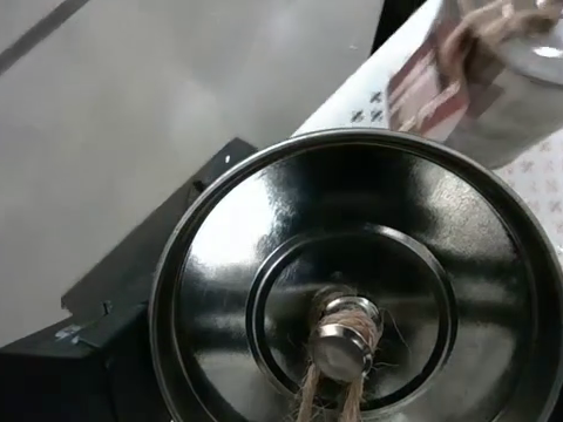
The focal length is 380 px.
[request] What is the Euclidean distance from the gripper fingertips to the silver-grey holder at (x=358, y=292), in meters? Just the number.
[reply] 0.022
